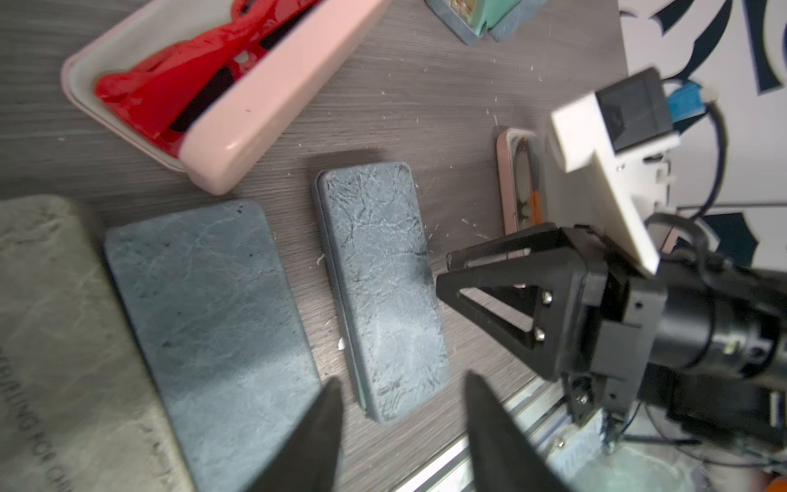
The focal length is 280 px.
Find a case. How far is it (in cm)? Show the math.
Position in the image: (383, 289)
Edge pixels: (359, 165), (408, 414)
Size in the image = sqrt((408 - 359)**2 + (414 - 165)**2) = 254 px
Actual size ~ 15.7 cm
Distance from the camera = focal length * actual size / size in the image = 280 * 15.7 / 254 = 17.3 cm
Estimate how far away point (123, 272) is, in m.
0.116
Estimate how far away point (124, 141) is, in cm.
14.6
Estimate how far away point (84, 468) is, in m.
0.106
